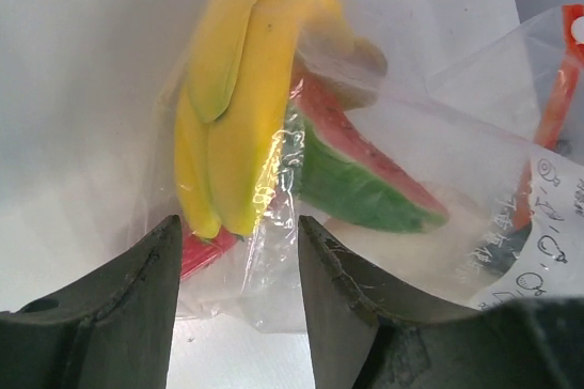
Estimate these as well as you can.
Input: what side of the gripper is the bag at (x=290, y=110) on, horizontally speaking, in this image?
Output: right
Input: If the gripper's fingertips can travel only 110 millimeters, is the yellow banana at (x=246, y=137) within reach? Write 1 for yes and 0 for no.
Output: 1
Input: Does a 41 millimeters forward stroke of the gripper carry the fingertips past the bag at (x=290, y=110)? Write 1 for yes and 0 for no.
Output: 0
